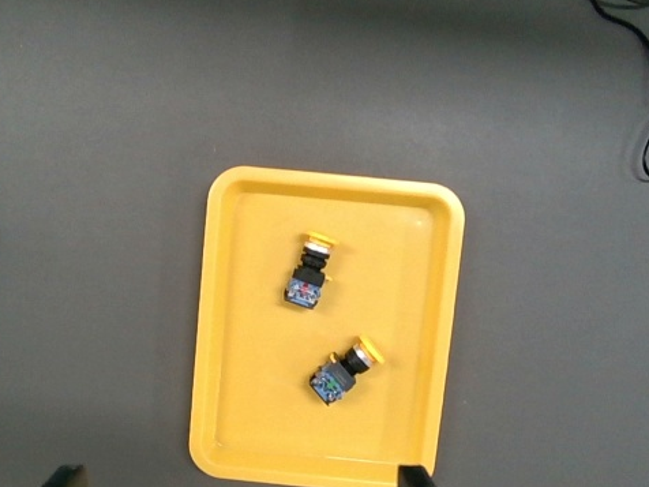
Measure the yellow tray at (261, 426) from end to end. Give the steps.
Real size ≈ 33.2 cm
Opposite edges: (309, 486), (339, 175)
Apparent size = √((339 - 309)² + (486 - 175)²) = 312 px
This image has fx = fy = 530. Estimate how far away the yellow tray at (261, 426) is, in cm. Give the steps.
Distance = focal length · real size / apparent size = 530 · 33.2 / 312 = 56.4 cm
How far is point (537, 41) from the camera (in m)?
0.546
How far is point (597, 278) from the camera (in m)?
0.564
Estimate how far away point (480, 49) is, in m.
0.550
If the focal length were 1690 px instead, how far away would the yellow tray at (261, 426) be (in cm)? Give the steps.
Distance = focal length · real size / apparent size = 1690 · 33.2 / 312 = 179.8 cm
